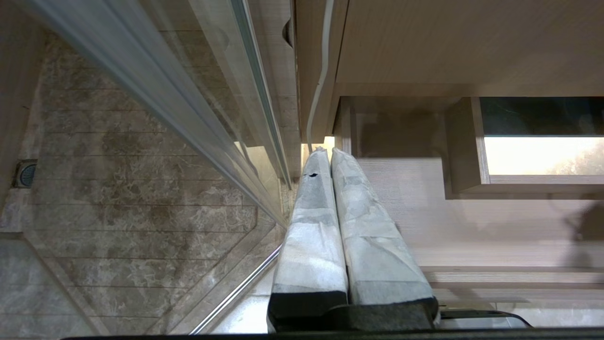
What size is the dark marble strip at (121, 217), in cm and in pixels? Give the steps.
Real size ≈ 58.7 cm
Opposite edges: (30, 217), (255, 219)
Apparent size = √((255 - 30)² + (219 - 217)²) = 225 px
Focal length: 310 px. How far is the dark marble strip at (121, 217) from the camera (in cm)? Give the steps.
Depth = focal length × real size / apparent size = 310 × 58.7 / 225 = 80.9 cm
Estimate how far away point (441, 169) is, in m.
0.646
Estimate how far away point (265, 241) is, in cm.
80.4
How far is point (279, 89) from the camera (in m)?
0.383
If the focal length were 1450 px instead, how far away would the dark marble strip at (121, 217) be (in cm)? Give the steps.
Depth = focal length × real size / apparent size = 1450 × 58.7 / 225 = 378.3 cm
